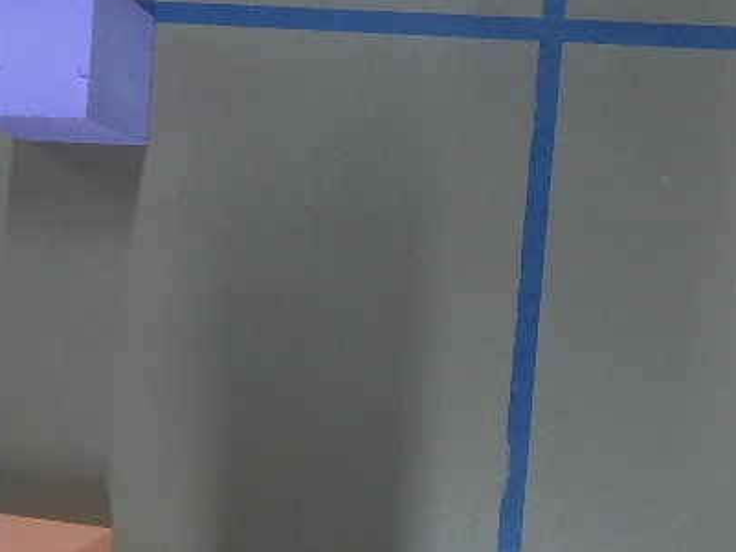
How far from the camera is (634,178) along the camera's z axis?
0.37 m

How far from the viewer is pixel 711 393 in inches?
14.10

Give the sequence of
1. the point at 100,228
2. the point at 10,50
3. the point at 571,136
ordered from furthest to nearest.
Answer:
the point at 100,228 > the point at 571,136 > the point at 10,50

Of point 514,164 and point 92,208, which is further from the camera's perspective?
point 92,208

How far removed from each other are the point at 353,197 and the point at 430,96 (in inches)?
2.25

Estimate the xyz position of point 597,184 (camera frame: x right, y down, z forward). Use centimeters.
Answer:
(10.1, -4.0, 36.8)

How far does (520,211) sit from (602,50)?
0.08 m

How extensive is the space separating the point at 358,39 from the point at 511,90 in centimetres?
7.3

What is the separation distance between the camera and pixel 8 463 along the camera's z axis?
400 mm

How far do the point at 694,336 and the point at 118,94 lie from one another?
10.54 inches

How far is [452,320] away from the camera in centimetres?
37.4

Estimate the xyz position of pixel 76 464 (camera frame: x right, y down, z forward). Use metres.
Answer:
(-0.134, 0.087, 0.396)

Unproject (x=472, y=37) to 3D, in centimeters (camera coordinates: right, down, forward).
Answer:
(4.7, -10.7, 37.7)

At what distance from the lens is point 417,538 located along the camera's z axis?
0.37 metres

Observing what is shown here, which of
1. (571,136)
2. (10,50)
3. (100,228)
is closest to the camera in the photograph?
(10,50)

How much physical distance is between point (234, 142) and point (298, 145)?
30 millimetres

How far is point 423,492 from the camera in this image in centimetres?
37.3

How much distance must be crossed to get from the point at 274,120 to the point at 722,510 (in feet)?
0.85

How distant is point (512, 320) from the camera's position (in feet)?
1.22

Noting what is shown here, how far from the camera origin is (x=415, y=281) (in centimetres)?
37.7

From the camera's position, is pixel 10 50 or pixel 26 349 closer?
pixel 10 50

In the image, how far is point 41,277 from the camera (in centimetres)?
40.1
